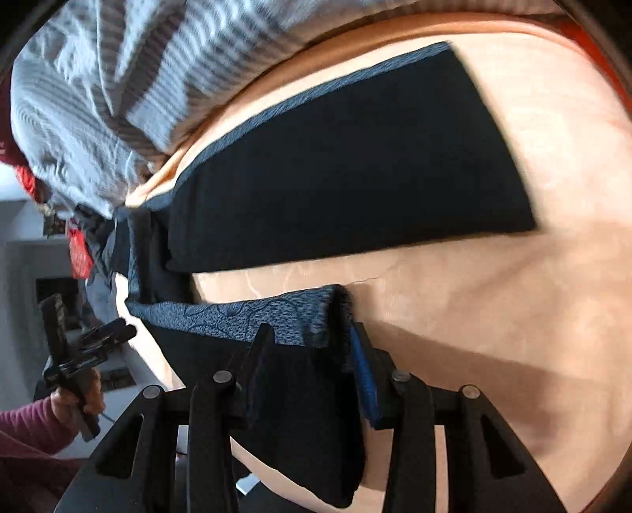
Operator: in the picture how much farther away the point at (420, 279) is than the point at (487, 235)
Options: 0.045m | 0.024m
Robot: 0.024m
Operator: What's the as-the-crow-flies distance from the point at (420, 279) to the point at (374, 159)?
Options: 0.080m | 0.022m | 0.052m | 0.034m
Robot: 0.080m
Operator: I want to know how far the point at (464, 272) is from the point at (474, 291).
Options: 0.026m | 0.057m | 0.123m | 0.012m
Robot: 0.012m
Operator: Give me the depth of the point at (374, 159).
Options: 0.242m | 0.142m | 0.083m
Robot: 0.142m
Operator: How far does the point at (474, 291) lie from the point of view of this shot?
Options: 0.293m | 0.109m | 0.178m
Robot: 0.109m
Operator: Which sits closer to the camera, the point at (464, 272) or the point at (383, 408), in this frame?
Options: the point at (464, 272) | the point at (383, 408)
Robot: the point at (383, 408)
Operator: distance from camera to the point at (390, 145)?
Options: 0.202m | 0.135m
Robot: 0.135m
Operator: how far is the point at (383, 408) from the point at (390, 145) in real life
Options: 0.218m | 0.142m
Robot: 0.142m
